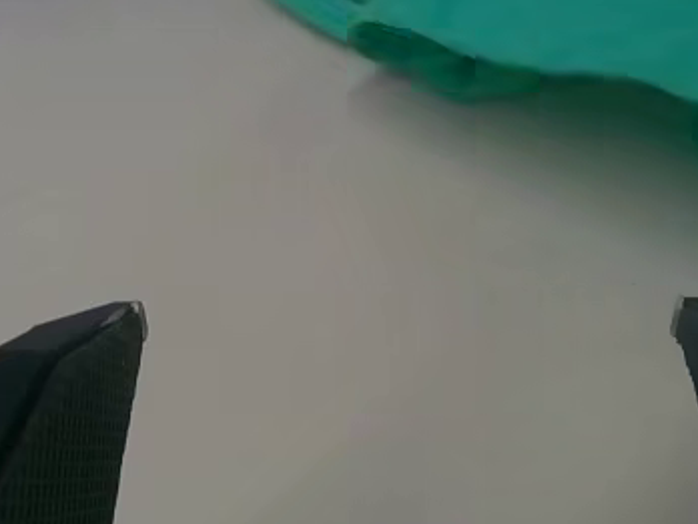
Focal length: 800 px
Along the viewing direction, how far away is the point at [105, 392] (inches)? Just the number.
3.5
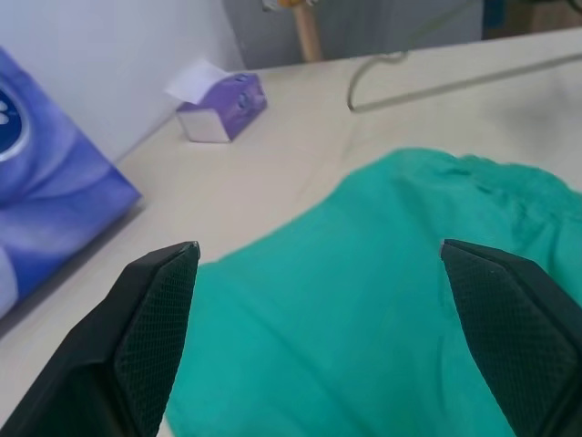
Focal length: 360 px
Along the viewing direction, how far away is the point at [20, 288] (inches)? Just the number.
15.4
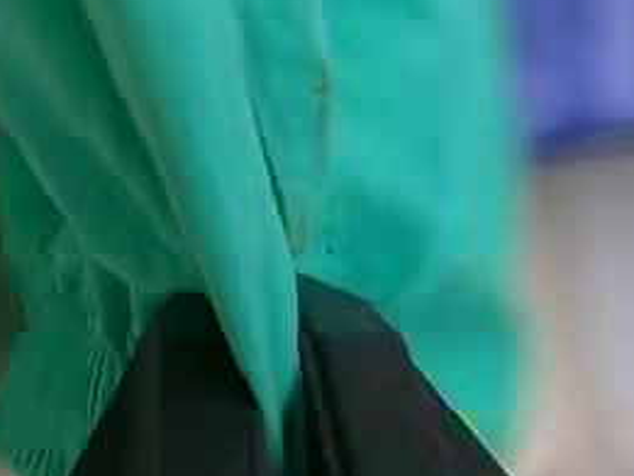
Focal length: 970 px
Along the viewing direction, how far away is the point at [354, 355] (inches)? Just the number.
2.9
